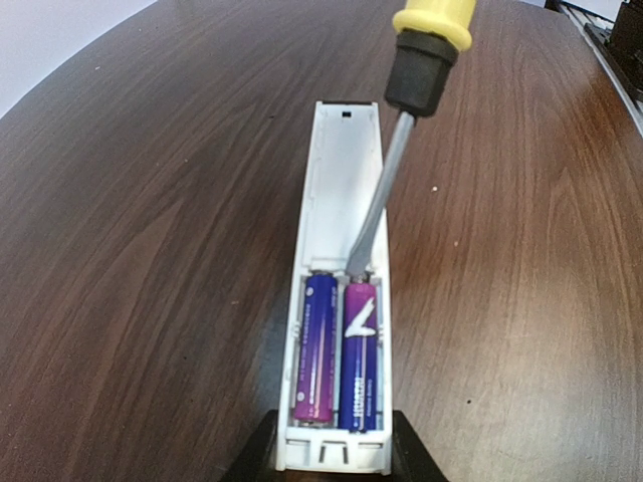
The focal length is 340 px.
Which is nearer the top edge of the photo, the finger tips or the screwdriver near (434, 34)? the screwdriver near (434, 34)
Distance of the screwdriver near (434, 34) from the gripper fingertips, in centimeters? 10.7
